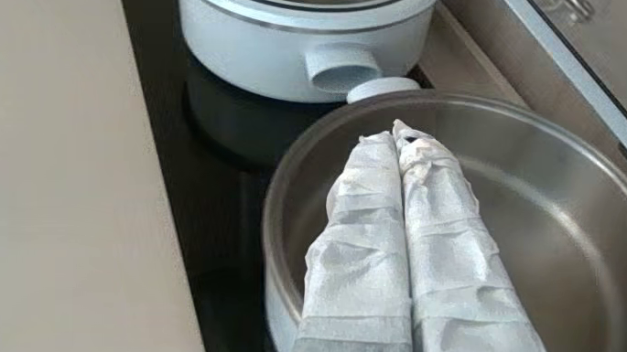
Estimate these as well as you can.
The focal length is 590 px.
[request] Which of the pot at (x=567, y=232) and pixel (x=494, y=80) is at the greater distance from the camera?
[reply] Pixel (x=494, y=80)
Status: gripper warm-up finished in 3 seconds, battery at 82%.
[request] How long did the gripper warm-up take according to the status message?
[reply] The gripper warm-up took 3 seconds.
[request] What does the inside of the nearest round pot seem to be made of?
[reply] It seems to be made of metal, probably stainless steel.
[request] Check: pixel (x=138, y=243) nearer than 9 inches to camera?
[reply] No
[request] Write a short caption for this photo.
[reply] Wrapped gripper fingers over an empty pot
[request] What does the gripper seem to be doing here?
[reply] It seems to be reaching over or handling a pot in a kitchen.
